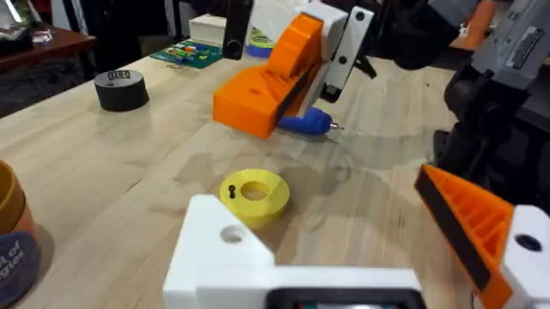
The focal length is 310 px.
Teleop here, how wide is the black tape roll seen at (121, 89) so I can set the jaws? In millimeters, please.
83 millimeters.
